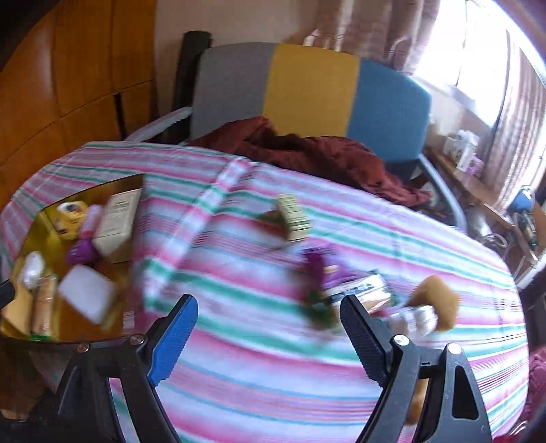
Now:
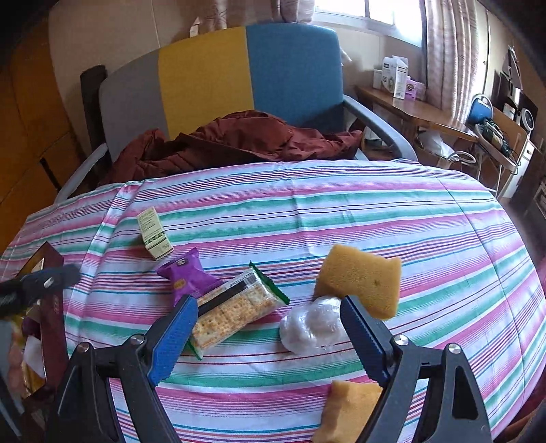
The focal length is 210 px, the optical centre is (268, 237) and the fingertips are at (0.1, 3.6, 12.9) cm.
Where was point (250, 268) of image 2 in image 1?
[374, 274]
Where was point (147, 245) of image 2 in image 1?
[292, 227]
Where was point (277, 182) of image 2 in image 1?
[383, 215]
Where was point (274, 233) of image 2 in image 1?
[382, 254]
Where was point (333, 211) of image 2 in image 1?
[417, 252]
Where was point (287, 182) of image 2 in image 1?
[390, 218]
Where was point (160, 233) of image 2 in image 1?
[305, 221]
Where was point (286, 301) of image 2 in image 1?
[394, 304]
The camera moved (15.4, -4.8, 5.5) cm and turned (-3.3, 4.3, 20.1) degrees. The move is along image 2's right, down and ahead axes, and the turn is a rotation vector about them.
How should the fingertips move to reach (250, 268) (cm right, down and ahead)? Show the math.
In image 1: (374, 274)
Lens distortion: too large to triangulate
Depth by eye ≈ 22.0 cm
Right of the camera = (x - centre x) · depth / focal length = (250 - 268) · 22.0 / 210 = -1.9 cm
Down from the camera = (y - centre y) · depth / focal length = (268 - 237) · 22.0 / 210 = 3.2 cm
Offset = (right, down, depth) - fingertips = (-1.9, 3.2, 22.0) - (0.1, 3.6, 12.9) = (-2.0, -0.4, 9.1) cm
Between the fingers? no
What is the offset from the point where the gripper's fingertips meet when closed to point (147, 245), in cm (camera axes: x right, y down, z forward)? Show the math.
In image 1: (292, 227)
Lens distortion: too large to triangulate
Depth by eye ≈ 22.8 cm
Right of the camera ≈ -14.8 cm
Down from the camera ≈ 0.9 cm
Offset = (right, down, depth) - fingertips = (-14.8, 0.9, 22.8) - (0.1, 3.6, 12.9) = (-14.9, -2.7, 9.9) cm
Between the fingers? no
